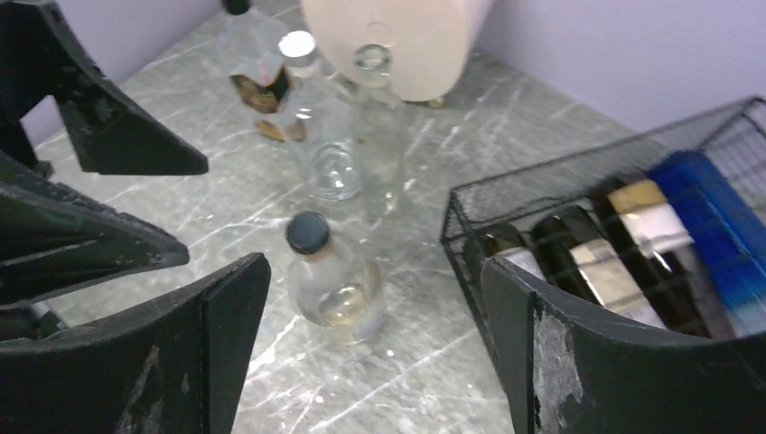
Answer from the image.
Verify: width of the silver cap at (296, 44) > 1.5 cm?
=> yes
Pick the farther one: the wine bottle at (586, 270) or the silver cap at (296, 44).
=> The wine bottle.
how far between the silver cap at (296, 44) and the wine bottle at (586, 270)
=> I'd say 37.3 cm.
